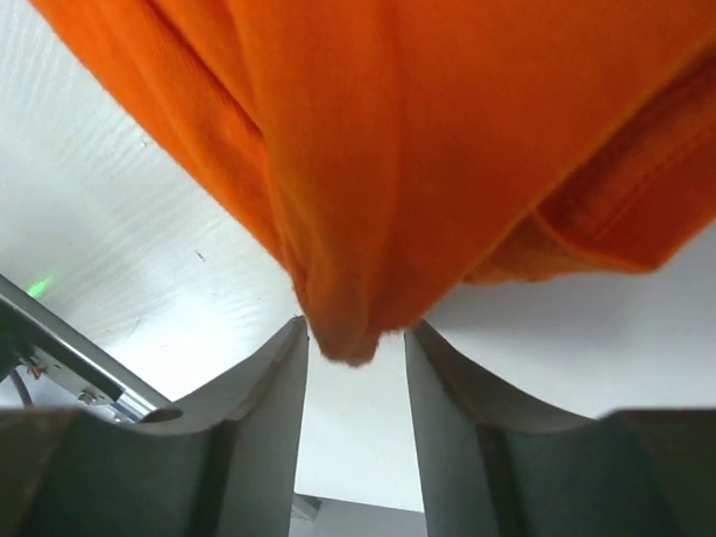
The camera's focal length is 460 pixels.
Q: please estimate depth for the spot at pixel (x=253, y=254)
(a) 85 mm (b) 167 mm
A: b
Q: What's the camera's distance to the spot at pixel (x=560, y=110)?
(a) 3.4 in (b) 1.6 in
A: a
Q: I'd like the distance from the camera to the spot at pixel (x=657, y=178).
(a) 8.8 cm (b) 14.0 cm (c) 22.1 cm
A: a
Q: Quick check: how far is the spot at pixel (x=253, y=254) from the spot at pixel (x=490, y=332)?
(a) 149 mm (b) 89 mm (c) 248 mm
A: b
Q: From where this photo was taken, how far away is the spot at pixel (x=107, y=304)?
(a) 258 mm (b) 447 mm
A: a
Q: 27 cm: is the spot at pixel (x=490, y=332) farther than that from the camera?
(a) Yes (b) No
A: b
